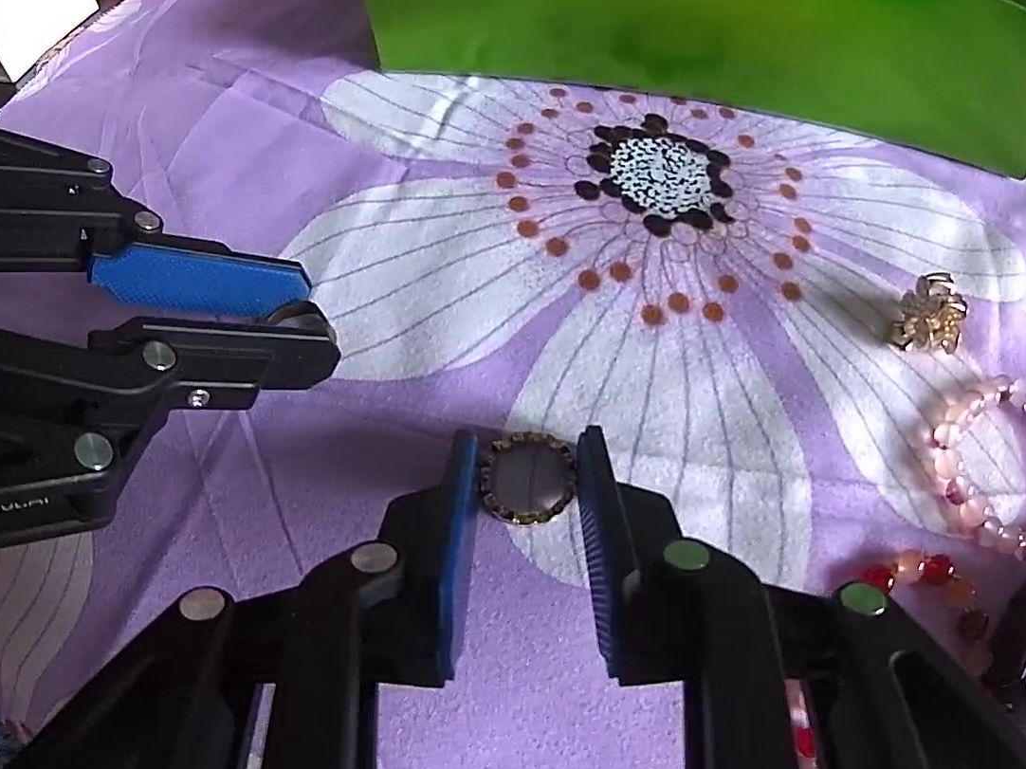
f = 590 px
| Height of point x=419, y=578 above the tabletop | 1.6 inches |
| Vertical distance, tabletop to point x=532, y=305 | 0.0 inches |
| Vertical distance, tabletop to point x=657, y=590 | 1.7 inches |
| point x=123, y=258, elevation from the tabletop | 1.7 inches |
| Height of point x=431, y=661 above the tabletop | 1.8 inches |
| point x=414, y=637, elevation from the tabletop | 1.8 inches |
